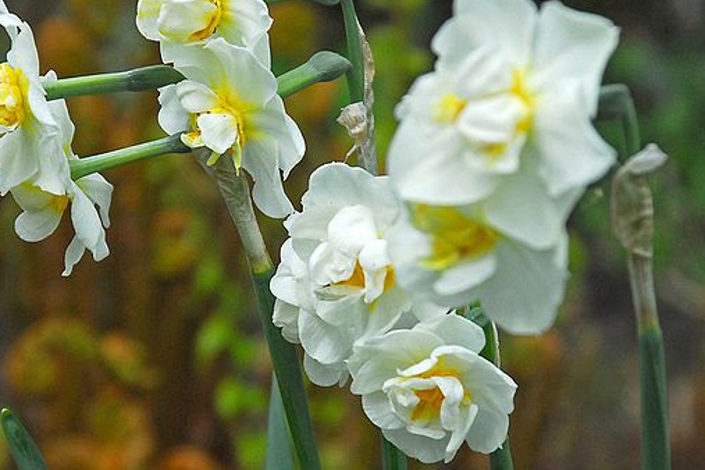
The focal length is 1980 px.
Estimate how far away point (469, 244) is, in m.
0.44
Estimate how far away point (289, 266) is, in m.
0.51
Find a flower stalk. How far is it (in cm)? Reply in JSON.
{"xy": [650, 388], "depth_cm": 47.9}
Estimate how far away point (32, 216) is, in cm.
52.4
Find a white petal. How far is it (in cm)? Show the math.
Pixel: (573, 47)
Edge pixels: (554, 2), (594, 116)
Size in the image = sqrt((594 - 554)**2 + (116 - 2)**2) = 121 px
Actual size ~ 2.6 cm
Distance from the camera = focal length * actual size / size in the image = 1980 * 2.6 / 121 = 42.5 cm
